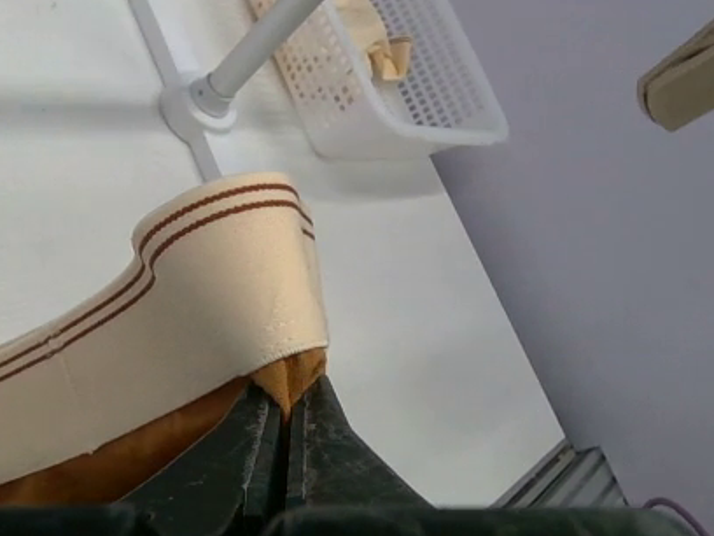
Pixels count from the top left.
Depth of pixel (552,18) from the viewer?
79.3 centimetres
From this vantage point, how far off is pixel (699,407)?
75.9 centimetres
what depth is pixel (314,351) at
12.9 centimetres
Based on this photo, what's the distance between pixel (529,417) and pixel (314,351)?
67.3 centimetres
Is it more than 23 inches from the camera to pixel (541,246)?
Yes
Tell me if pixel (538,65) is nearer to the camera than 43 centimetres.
No
